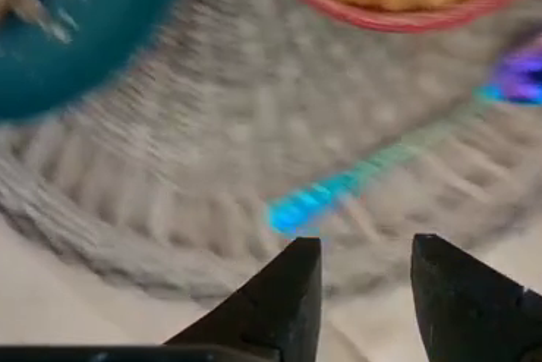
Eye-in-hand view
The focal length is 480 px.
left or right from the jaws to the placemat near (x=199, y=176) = left
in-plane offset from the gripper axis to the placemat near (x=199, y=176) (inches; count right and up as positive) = [-2.9, -1.2]
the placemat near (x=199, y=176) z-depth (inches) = 9.2
